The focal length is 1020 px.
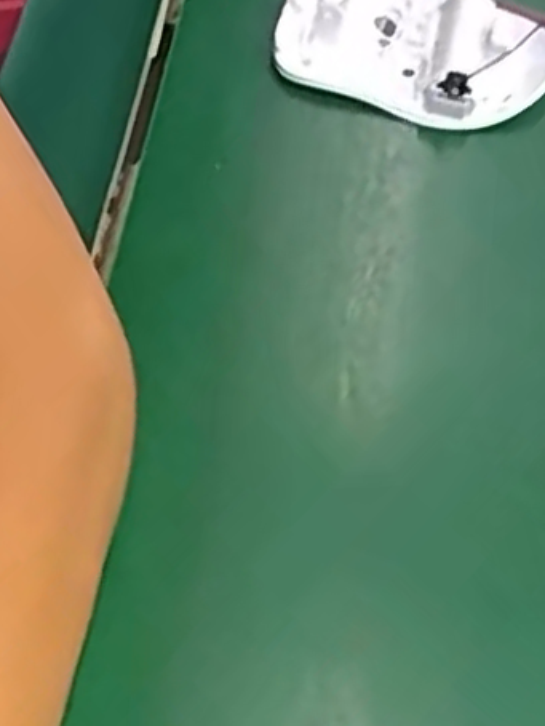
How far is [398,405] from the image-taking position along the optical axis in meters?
0.34

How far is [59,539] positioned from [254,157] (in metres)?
0.19

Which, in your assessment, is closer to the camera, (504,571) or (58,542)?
(58,542)

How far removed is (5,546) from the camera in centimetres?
22.1

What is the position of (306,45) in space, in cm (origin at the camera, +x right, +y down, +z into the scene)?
(1.2, -11.3, 36.0)

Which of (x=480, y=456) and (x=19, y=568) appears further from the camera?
(x=480, y=456)

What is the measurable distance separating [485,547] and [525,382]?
5.2 cm

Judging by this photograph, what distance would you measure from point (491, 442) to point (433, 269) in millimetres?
60

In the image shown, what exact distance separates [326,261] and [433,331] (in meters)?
0.04

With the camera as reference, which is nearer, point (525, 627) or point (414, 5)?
point (525, 627)

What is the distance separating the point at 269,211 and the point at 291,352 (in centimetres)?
5.1

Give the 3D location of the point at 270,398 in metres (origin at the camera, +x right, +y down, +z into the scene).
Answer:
(-0.001, 0.013, 0.368)

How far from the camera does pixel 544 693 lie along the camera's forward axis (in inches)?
11.73

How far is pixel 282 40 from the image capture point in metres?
0.36

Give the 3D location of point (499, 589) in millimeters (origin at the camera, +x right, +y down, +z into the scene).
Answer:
(67, 67, 315)

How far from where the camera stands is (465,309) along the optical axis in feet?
1.12

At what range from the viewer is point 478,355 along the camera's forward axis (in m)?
0.34

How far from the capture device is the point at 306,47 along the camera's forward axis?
0.36m

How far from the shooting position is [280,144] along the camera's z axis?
0.36 m

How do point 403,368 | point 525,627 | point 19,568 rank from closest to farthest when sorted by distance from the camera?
point 19,568
point 525,627
point 403,368

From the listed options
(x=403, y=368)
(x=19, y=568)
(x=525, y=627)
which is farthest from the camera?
(x=403, y=368)

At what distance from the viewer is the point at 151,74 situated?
14.32 inches

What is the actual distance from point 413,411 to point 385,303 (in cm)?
3.7
